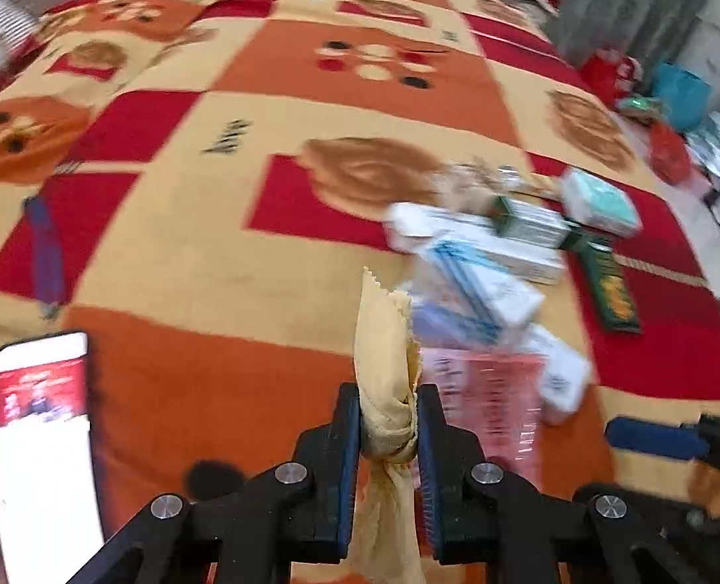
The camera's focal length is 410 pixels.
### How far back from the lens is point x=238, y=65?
Point x=238, y=65 sits about 40.1 centimeters away.

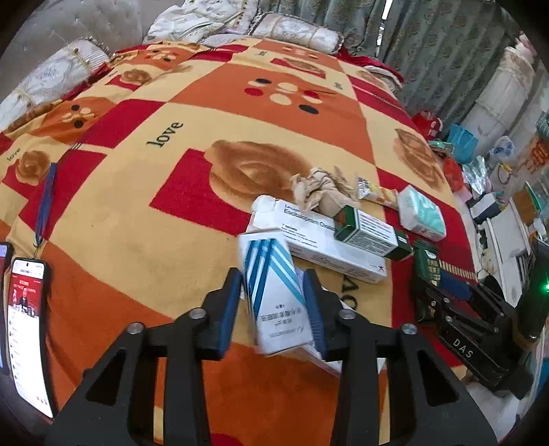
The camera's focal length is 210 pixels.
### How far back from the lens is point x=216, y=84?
Point x=216, y=84 sits about 31.6 centimeters away.

